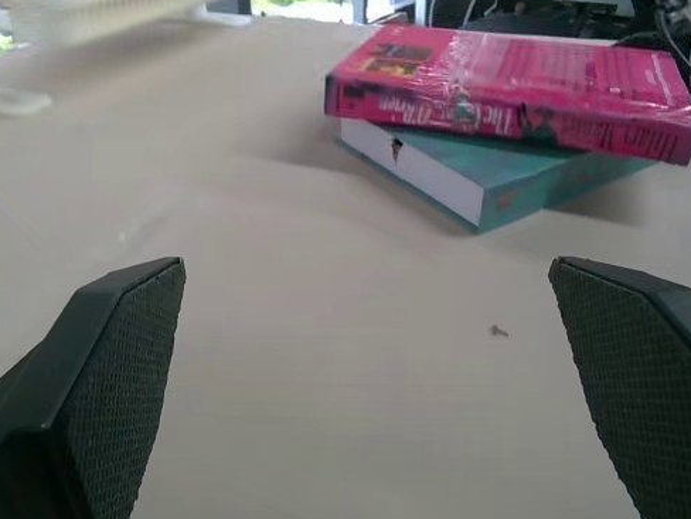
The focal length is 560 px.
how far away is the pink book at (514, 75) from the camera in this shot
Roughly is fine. 0.38 metres.
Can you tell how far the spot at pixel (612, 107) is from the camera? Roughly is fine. 0.33 metres.
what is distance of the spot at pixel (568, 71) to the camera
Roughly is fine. 0.39 metres.
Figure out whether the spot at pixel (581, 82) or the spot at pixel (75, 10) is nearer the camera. The spot at pixel (581, 82).
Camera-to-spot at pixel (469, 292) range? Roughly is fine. 0.28 metres.
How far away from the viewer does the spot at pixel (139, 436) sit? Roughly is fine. 0.08 metres.
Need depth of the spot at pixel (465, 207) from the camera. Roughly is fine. 0.33 metres.
